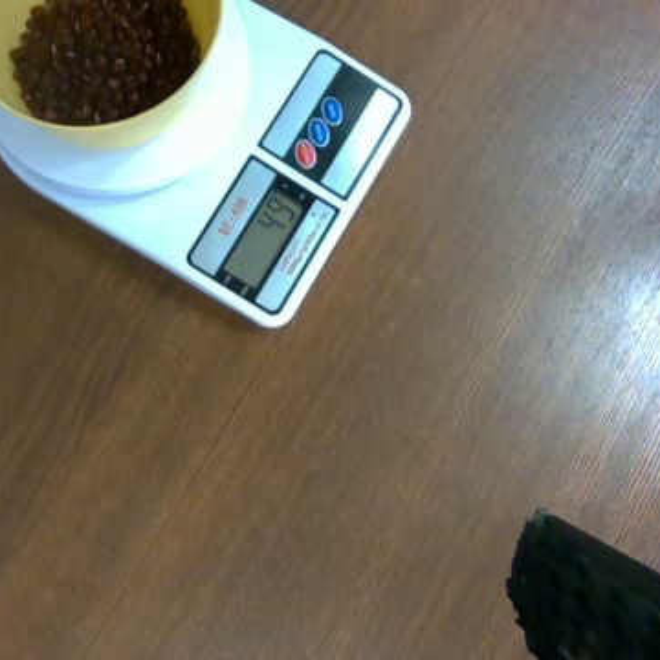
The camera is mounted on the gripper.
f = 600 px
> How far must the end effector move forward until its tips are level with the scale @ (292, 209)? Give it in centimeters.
24.1
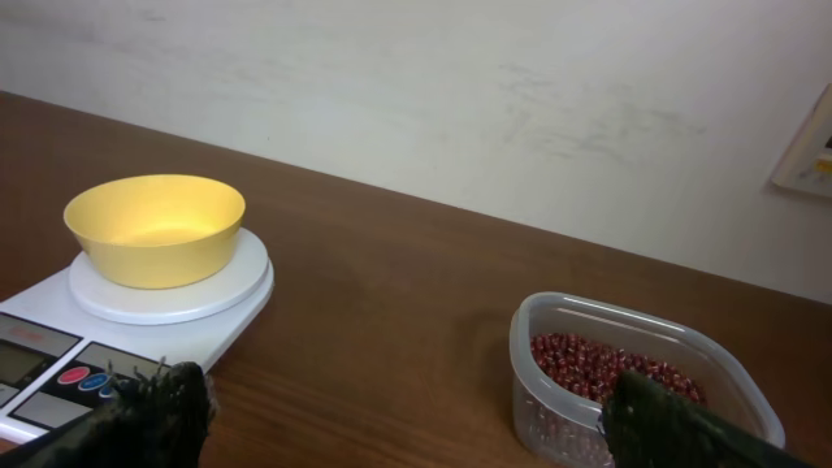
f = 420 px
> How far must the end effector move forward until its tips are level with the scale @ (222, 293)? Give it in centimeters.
19.9
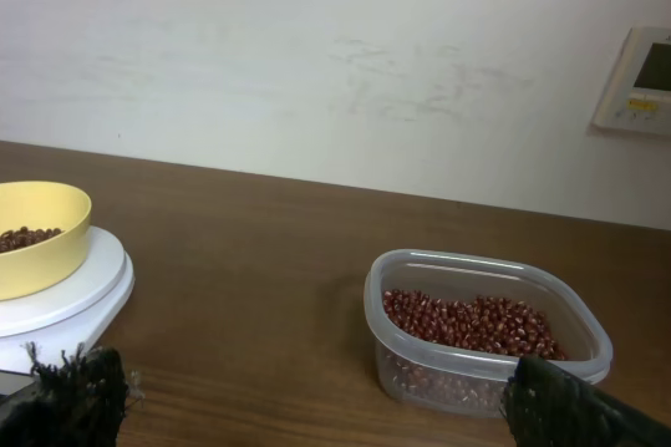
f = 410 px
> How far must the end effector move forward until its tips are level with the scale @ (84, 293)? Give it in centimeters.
18.3
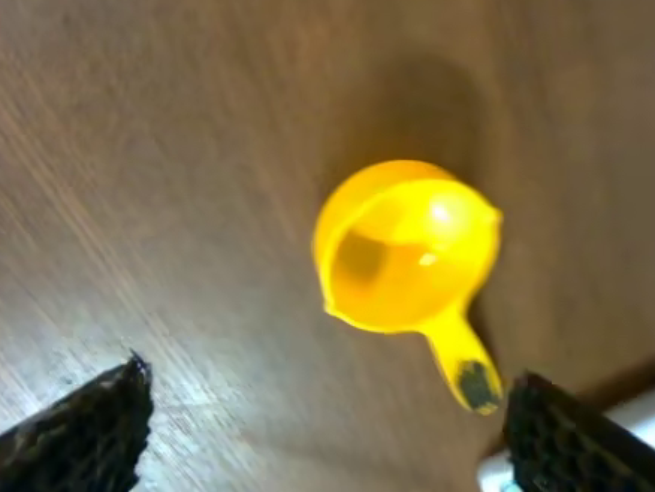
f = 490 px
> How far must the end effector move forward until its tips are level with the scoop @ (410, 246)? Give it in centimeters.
10.6
